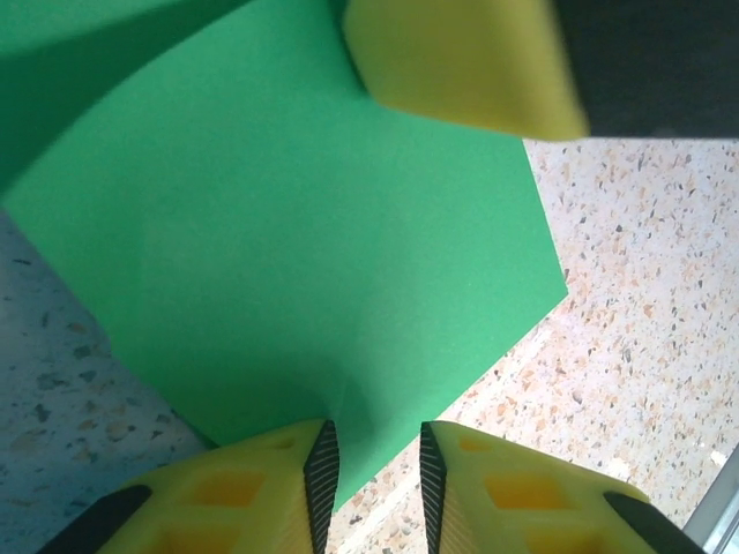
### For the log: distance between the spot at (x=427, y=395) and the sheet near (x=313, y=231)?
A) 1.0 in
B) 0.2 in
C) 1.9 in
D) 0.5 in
C)

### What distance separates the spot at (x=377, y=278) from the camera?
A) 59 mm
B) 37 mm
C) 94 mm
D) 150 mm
C)

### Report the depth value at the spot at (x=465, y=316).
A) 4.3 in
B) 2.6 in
A)

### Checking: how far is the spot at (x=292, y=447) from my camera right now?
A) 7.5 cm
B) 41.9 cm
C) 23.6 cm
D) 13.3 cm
A)

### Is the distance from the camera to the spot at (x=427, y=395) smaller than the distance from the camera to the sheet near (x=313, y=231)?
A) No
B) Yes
A)

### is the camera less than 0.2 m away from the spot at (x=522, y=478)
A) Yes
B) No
A)

